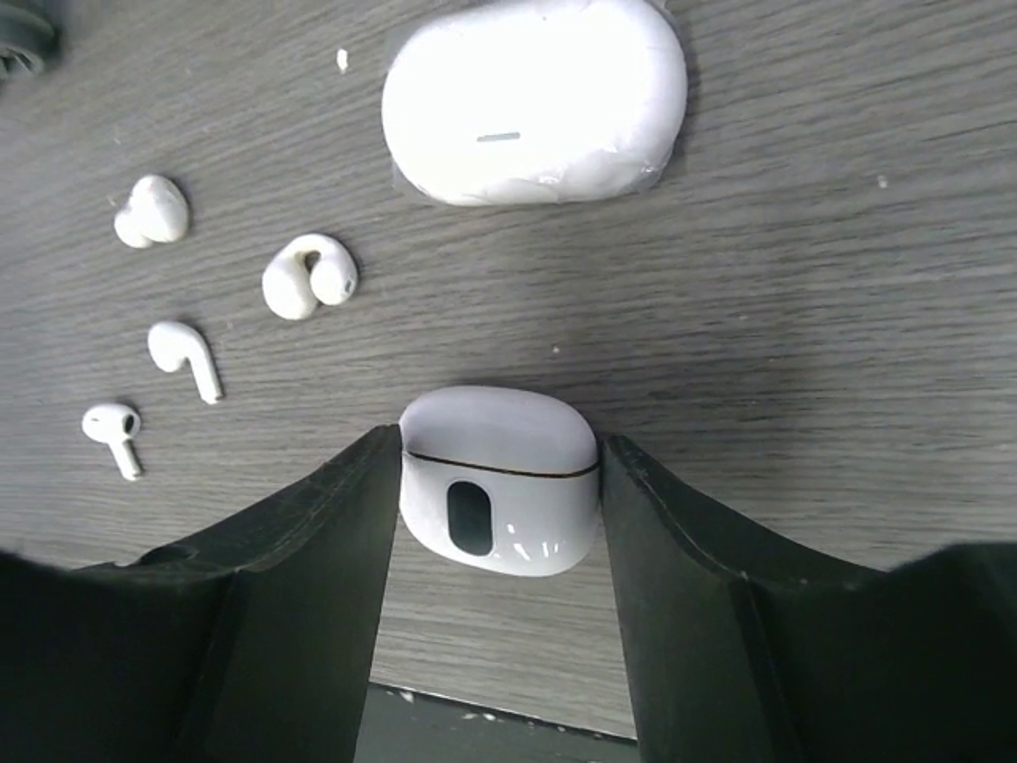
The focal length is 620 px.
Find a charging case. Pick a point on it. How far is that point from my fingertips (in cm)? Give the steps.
Where the fingertips would meet: pixel (499, 456), depth ≈ 14.9 cm
Charging case: pixel (496, 495), depth ≈ 14.3 cm
Forward = object depth - fingertip depth = 14.3 - 14.9 = -0.6 cm
Right of the fingertips ≈ -0.1 cm
Down from the fingertips ≈ 0.8 cm
Straight-line distance = sqrt(forward^2 + right^2 + down^2) = sqrt((-0.6)^2 + (-0.1)^2 + 0.8^2) = 1.0 cm
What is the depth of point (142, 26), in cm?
19.5
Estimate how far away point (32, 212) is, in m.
0.243
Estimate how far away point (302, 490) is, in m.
0.104
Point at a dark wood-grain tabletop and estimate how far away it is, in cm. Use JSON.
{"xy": [827, 288], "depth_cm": 12.3}
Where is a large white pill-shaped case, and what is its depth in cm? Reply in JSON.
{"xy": [537, 100], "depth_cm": 11.9}
